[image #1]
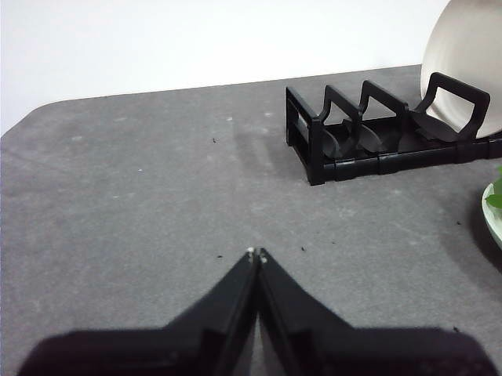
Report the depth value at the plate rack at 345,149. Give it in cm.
39.8 centimeters.

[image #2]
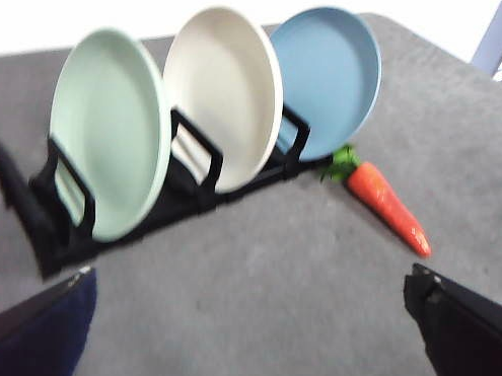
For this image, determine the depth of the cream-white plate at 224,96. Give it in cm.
53.9 centimeters.

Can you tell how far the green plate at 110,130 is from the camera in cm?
48.4 centimeters.

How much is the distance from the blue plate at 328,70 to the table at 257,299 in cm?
32.7 centimeters.

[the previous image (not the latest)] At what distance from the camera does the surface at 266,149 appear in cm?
47.6 centimeters.

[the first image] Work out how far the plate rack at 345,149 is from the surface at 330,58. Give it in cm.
43.3 centimeters.

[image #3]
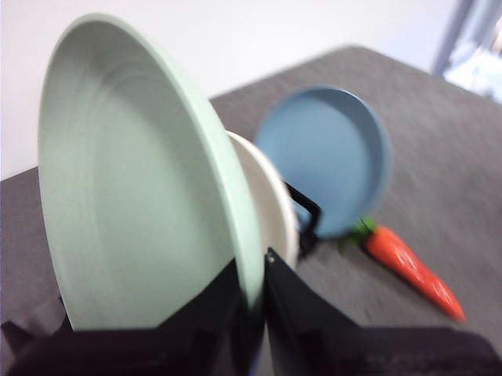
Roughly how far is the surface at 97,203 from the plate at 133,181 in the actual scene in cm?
4.2 centimeters.

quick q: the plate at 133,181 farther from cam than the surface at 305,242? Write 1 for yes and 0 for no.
0

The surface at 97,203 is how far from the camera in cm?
21.9 centimeters.

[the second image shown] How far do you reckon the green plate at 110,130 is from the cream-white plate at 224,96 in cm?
13.7 centimeters.

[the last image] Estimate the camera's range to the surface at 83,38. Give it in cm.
16.6 centimeters.

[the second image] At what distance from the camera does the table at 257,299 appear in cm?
46.1 centimeters.

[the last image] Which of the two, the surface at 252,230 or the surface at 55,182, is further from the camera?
The surface at 55,182.

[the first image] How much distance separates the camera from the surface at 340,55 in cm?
75.9 centimeters.

